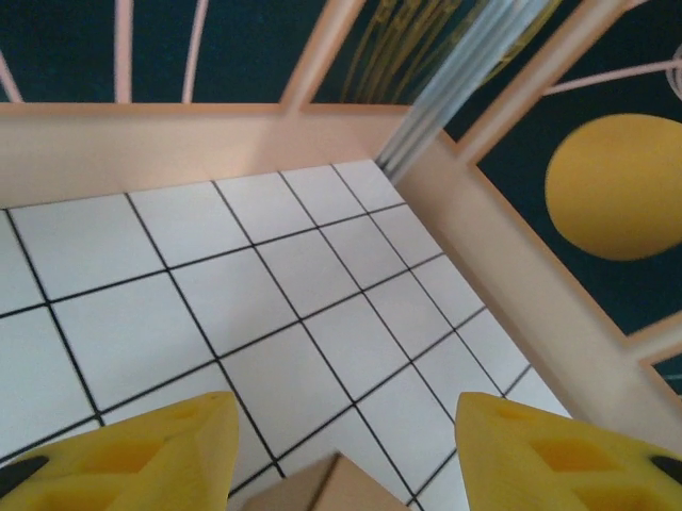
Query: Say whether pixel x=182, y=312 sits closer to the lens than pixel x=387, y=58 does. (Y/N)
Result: Y.
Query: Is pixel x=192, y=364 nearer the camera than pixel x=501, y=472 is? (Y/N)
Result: N.
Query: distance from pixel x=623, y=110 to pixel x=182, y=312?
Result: 53.7 cm.
